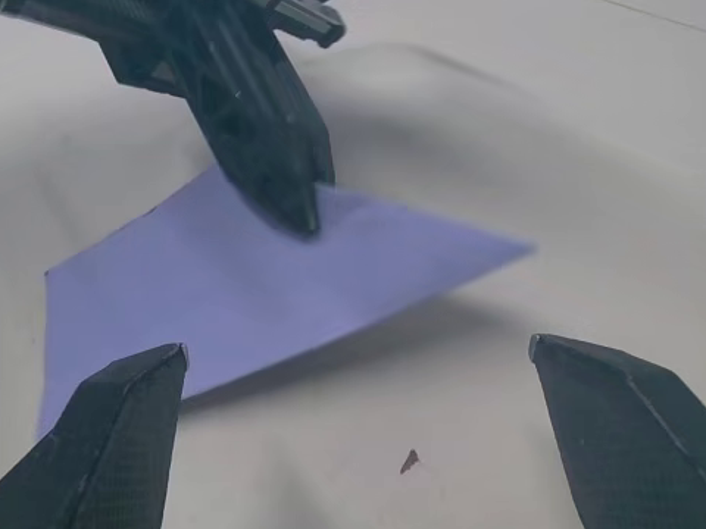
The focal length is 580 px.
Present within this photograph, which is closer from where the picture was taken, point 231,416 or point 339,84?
point 231,416

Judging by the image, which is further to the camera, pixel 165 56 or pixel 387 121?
pixel 387 121

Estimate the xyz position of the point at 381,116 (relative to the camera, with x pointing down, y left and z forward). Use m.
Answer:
(-0.060, -0.011, 0.239)

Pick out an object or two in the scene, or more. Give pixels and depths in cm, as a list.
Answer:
- paper [225,293]: 17.1 cm

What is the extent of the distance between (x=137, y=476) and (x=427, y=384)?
9.4 cm

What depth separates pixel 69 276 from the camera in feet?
0.631

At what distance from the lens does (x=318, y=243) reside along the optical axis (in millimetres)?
172

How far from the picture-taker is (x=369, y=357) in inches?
6.17

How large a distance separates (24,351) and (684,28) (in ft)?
0.993

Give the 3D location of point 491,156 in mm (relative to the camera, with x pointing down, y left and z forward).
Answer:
(-39, -51, 217)

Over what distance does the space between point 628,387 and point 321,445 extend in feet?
0.282

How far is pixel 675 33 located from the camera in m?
0.271

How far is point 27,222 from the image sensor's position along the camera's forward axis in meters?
0.215

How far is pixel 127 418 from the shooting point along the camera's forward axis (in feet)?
0.230

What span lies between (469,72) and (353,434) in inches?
6.97

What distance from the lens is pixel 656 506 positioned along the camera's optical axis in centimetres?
6.9

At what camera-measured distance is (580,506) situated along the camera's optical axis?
0.285 feet

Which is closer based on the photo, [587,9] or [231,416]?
[231,416]
